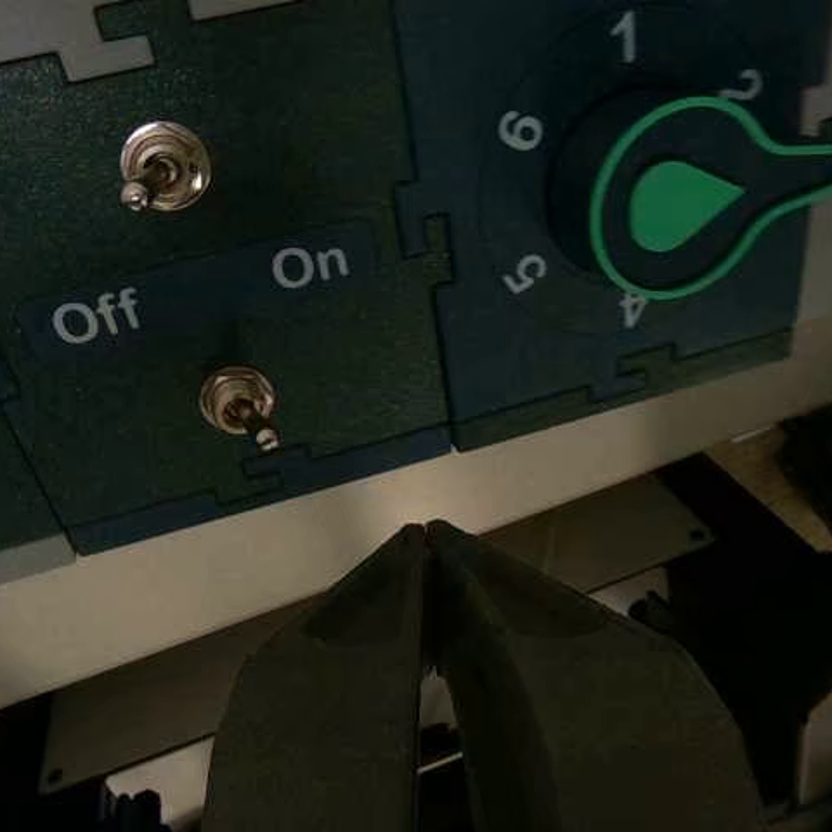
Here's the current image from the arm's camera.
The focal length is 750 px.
(1) Which is closer: the twin top switch at (162, 167), the bottom switch at (241, 408)?
Solution: Should be the twin top switch.
